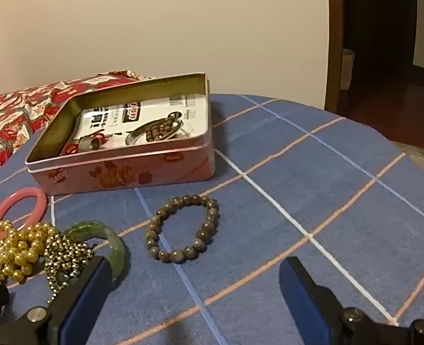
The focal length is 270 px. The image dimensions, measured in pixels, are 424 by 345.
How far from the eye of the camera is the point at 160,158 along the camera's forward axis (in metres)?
0.230

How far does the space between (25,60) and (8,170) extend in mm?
2189

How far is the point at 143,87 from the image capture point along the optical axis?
1.107 ft

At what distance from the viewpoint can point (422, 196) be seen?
0.183 m

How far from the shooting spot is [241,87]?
1410 mm

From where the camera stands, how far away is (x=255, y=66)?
130.2 centimetres

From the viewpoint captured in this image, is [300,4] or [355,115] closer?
[300,4]

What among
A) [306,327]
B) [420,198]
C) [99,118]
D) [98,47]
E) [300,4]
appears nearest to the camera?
[306,327]

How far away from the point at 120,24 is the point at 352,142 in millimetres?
1546

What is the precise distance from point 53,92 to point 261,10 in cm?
102.2

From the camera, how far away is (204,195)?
0.762ft

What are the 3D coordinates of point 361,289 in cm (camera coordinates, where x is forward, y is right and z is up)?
(14.2, 9.9, -7.3)

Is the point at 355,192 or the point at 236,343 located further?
the point at 355,192

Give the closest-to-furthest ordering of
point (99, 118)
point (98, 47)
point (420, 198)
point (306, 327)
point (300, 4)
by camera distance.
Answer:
point (306, 327) < point (420, 198) < point (99, 118) < point (300, 4) < point (98, 47)

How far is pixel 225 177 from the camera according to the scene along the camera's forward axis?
9.70 inches

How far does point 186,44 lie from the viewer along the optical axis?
4.388ft

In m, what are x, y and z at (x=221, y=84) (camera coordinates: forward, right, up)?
(1.442, 0.059, 0.487)

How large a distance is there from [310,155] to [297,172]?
0.092 feet

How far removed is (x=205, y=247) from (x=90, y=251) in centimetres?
9.0

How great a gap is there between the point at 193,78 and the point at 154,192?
0.553 ft

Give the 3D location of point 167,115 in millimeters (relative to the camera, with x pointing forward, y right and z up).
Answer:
(342, -57, 75)

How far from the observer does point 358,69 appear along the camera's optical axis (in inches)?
83.23

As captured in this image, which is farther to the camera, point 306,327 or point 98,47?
point 98,47
